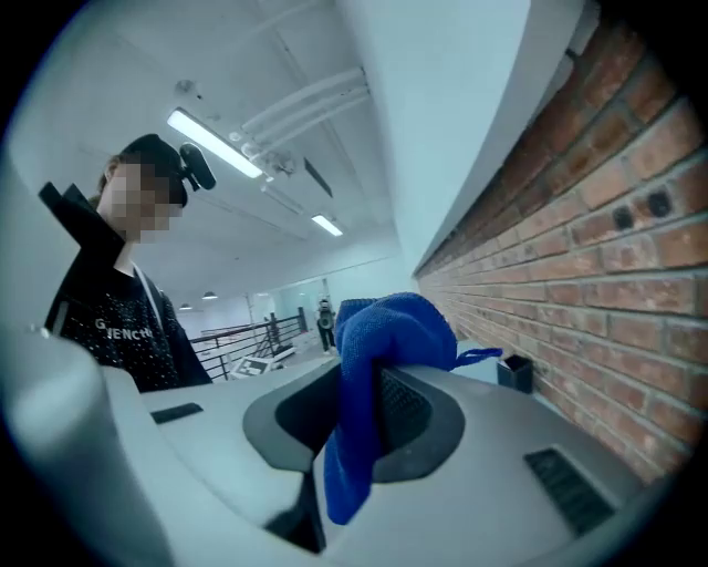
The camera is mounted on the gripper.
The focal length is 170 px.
(1) Find the depth of the cloth near 376,333. Report lengths in feet.
Solution: It's about 0.3 ft away.
(2) Estimate the camera's range to the spot at pixel 329,172. Report lengths in feet.
Solution: It's about 8.2 ft away.
(3) Would you say the spot at pixel 220,154 or the spot at pixel 422,360 is farther from the camera?
Solution: That would be the spot at pixel 220,154.
